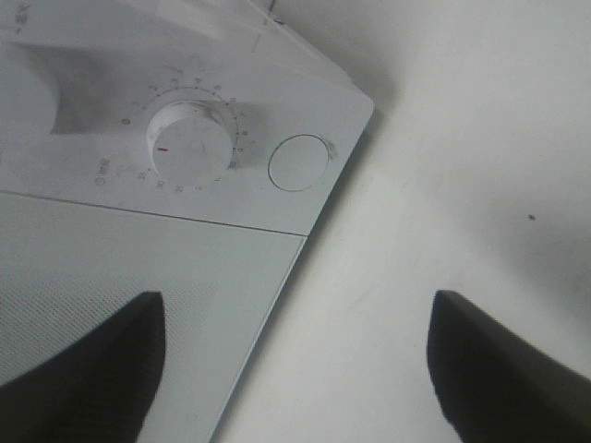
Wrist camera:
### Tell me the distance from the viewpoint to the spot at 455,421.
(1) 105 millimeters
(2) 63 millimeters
1

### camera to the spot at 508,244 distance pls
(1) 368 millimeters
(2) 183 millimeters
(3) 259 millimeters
2

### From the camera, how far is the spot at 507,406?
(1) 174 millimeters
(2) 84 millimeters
2

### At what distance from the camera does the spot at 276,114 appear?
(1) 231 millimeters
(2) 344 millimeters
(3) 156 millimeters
1

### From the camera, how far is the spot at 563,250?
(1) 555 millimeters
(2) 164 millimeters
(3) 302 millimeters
2

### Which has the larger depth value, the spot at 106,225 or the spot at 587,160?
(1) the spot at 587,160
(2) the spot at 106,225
2

